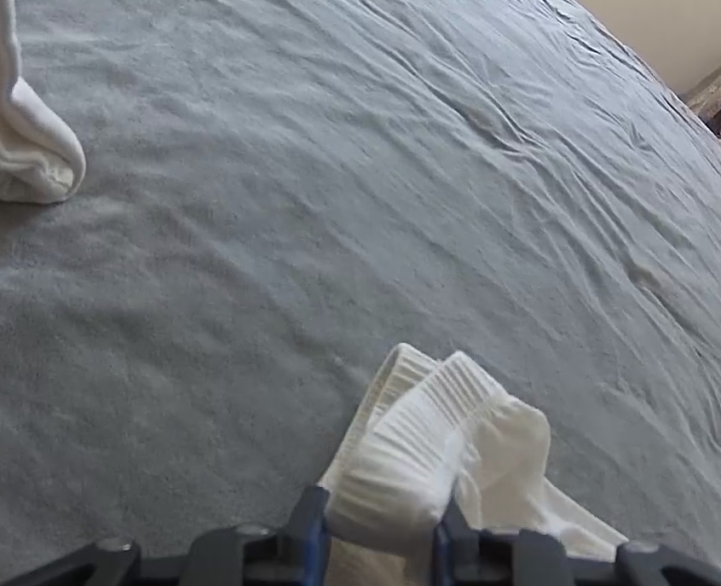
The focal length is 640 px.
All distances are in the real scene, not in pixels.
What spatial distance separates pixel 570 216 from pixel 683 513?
0.777ft

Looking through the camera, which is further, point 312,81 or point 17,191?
point 312,81

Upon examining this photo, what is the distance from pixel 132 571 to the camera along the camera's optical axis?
0.087m

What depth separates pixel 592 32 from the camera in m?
1.180

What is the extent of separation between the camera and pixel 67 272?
197 millimetres

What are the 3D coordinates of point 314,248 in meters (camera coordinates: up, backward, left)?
(0.019, -0.276, 0.020)

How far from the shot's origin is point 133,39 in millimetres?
300

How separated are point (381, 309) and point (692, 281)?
17.03 inches

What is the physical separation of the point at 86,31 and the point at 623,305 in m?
0.386

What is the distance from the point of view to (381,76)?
16.64 inches

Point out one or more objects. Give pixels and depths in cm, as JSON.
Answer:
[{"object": "grey bed", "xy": [297, 90], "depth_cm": 35.0}]

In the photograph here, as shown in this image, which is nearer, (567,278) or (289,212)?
(289,212)

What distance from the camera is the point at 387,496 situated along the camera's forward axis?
0.146m

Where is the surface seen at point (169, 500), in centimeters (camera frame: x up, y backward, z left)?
(-5.9, -17.2, 5.6)

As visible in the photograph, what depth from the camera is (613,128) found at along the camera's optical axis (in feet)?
2.397

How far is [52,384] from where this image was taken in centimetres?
17.2

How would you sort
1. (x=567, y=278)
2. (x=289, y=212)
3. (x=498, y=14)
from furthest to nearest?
1. (x=498, y=14)
2. (x=567, y=278)
3. (x=289, y=212)

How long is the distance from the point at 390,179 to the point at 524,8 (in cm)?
71.2
